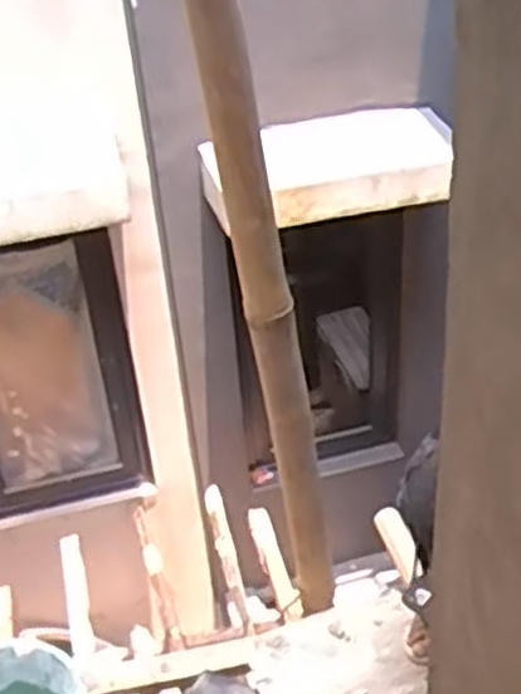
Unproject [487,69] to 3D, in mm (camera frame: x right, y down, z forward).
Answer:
(138, -168, 531)

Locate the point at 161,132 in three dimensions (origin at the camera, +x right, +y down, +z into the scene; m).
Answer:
(-0.277, -0.603, 2.487)

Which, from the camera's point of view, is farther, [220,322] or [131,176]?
[220,322]

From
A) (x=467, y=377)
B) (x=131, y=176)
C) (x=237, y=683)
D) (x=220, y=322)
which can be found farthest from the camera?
(x=220, y=322)

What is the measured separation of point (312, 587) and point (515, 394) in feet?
3.70

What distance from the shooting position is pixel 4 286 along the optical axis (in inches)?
105.99

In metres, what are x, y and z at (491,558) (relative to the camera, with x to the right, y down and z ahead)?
(0.186, 0.170, 0.705)

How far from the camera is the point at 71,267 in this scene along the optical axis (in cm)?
262.5

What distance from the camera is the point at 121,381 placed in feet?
9.46

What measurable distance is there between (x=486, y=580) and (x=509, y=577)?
1.86 inches

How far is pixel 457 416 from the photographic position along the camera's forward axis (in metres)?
0.70

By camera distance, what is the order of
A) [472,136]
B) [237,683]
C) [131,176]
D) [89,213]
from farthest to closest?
[131,176] > [89,213] > [237,683] > [472,136]

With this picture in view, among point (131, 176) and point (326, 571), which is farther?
point (131, 176)

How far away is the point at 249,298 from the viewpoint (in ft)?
4.51

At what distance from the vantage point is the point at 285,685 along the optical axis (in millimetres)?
1596

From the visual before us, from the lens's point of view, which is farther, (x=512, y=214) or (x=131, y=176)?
(x=131, y=176)

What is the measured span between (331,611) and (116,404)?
4.500 feet

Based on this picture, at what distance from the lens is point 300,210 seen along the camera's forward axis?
238.7 cm

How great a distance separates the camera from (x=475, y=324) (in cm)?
63.1

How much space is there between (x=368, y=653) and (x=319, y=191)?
118.0cm

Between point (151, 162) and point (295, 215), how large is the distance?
0.44m

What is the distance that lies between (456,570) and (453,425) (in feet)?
0.53

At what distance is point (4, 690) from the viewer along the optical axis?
1538mm
